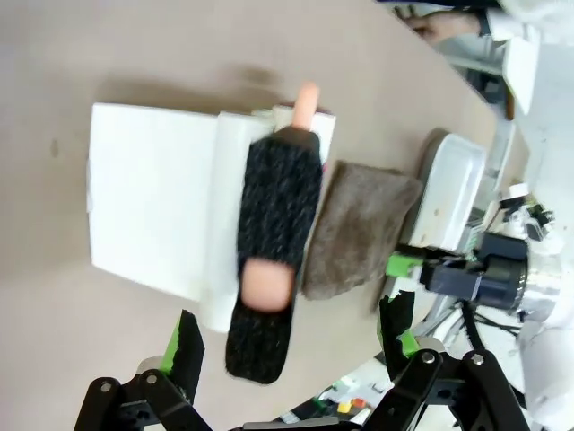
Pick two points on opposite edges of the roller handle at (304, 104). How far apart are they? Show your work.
True size ≈ 1.3 cm
Opposite edges: (295, 102), (317, 108)
Size in the image = √((317 − 295)² + (108 − 102)²) = 23 px
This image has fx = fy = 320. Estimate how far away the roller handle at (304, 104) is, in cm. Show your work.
Depth = focal length × true size / size in the image = 320 × 1.3 / 23 = 18.1 cm
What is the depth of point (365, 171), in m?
0.336
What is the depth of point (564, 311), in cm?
26.4
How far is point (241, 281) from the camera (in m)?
0.094
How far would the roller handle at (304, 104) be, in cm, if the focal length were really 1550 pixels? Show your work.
Depth = focal length × true size / size in the image = 1550 × 1.3 / 23 = 87.6 cm
